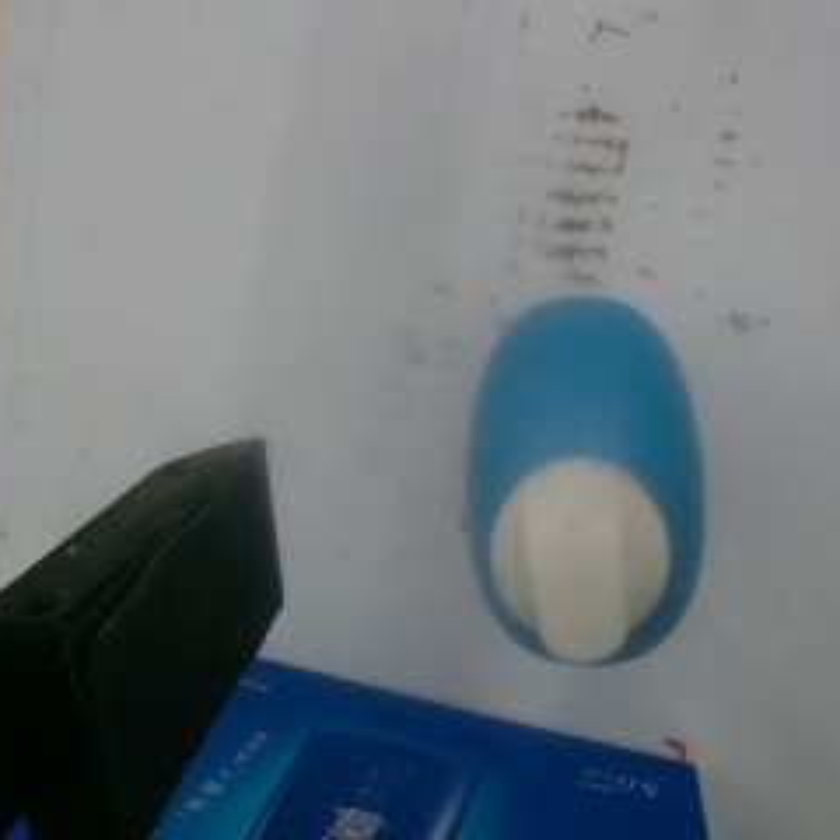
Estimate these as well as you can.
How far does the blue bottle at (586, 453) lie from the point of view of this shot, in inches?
5.8 in

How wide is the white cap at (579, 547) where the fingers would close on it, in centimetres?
3.4 cm

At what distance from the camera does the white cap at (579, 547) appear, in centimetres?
13.5 cm

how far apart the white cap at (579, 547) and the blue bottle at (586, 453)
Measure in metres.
0.020 m

